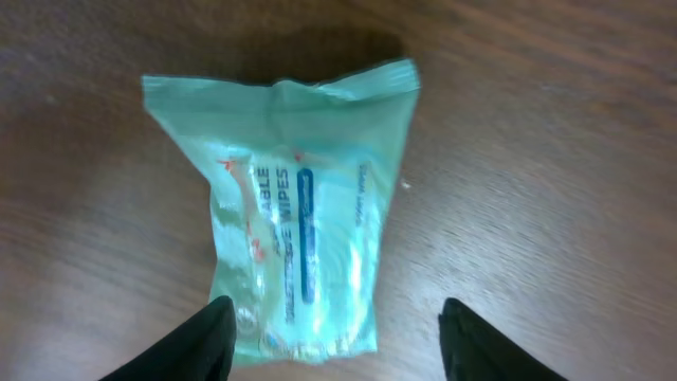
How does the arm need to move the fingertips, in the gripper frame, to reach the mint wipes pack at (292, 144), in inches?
0.5 left, 1.6 up, 1.0 forward

